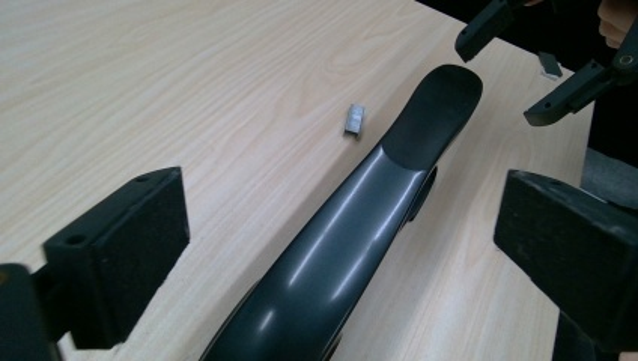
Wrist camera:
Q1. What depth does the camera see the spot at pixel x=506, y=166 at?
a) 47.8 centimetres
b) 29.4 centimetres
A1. b

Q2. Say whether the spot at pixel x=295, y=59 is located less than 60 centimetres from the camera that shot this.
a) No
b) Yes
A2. b

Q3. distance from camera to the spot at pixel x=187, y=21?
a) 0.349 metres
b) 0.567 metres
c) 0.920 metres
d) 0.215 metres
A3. a

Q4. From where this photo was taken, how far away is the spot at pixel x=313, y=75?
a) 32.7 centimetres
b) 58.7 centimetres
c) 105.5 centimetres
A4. a

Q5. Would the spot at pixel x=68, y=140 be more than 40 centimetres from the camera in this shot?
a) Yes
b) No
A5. b

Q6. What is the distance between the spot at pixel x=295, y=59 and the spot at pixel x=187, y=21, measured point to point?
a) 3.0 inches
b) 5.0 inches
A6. b

